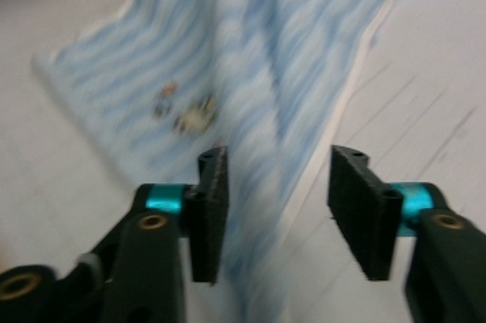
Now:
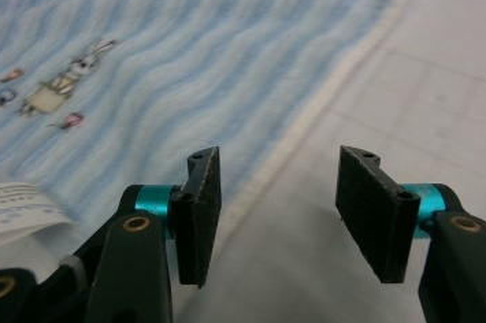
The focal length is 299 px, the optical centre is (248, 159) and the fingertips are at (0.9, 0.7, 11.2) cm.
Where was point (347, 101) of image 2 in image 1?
[347, 108]
